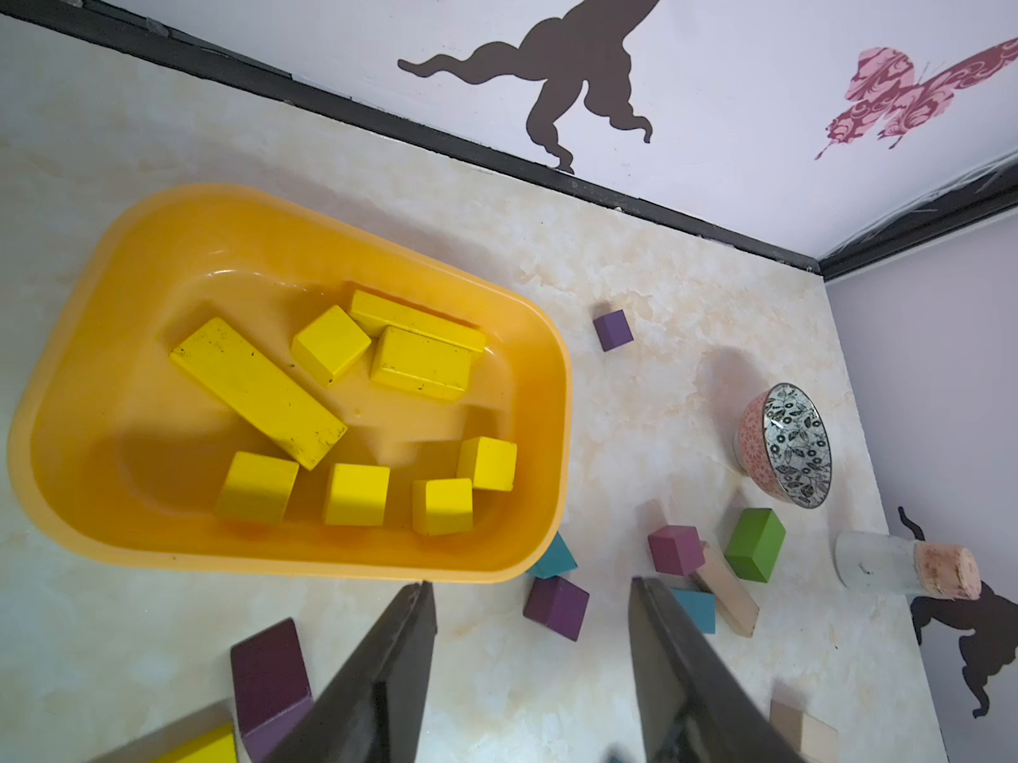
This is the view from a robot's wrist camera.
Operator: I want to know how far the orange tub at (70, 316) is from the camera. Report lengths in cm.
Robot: 16.8 centimeters.
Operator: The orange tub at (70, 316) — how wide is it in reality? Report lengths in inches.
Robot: About 6.6 inches.
